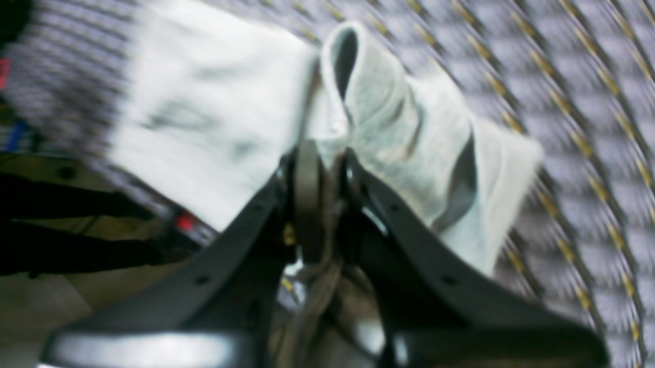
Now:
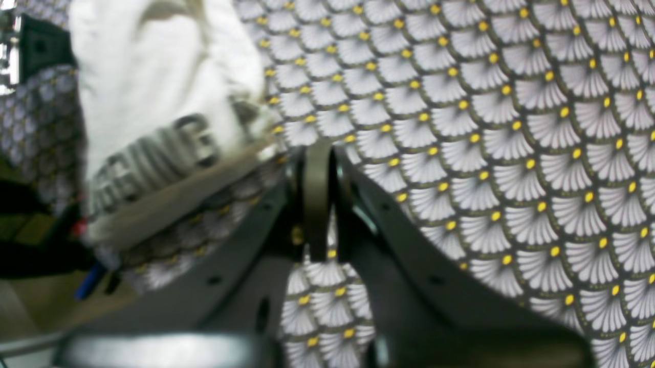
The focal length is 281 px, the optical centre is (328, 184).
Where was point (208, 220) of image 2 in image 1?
hidden
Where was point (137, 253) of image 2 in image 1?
hidden
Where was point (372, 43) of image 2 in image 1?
out of view
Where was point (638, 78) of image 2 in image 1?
out of view
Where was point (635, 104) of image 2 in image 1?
out of view
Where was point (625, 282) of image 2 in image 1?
out of view
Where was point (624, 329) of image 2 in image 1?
out of view
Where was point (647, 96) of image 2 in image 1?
out of view
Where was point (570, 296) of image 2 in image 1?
out of view
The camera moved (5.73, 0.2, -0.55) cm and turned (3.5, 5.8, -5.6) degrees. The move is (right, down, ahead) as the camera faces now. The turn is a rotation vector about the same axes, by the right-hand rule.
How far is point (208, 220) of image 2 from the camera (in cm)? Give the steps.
Same point in image 1: hidden, so can't triangulate
Depth ≈ 22.9 cm
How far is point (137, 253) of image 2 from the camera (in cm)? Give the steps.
Same point in image 1: hidden, so can't triangulate
Depth ≈ 24.1 cm
